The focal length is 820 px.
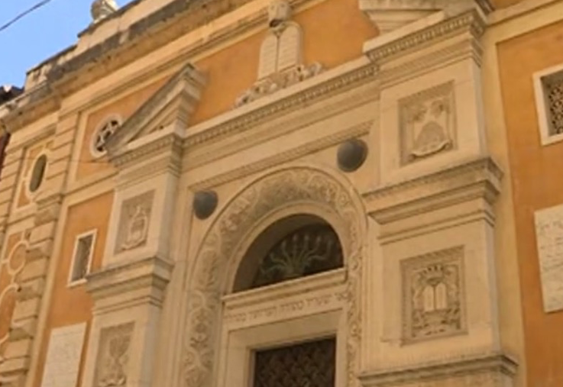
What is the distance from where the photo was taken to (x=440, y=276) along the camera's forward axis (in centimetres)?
738

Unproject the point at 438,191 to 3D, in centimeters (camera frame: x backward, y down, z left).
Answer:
(-765, -1, -145)

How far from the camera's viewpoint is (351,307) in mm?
8277

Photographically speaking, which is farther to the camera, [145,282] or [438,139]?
[145,282]

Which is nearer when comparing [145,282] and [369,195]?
[369,195]

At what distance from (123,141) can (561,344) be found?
6588mm

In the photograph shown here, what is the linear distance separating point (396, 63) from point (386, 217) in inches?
72.9

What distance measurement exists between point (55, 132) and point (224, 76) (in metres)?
3.79

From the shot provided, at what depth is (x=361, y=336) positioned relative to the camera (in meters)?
7.90

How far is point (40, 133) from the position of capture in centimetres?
1363

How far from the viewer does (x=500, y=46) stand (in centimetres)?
838

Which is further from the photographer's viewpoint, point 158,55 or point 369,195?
point 158,55

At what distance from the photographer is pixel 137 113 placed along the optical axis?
1110 cm

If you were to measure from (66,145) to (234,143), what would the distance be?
3.78m

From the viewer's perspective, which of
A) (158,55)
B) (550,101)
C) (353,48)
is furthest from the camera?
(158,55)

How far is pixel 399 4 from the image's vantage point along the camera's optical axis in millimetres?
8976

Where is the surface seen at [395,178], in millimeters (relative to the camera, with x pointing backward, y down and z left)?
(-8070, -149, -1110)

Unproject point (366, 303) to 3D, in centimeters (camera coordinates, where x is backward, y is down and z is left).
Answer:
(-802, 107, -82)

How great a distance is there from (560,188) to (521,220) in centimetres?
43

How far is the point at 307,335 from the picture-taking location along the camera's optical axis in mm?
8757

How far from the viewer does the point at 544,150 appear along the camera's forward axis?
297 inches

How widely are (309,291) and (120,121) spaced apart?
4.81 meters

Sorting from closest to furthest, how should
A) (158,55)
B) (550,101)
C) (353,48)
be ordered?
(550,101)
(353,48)
(158,55)
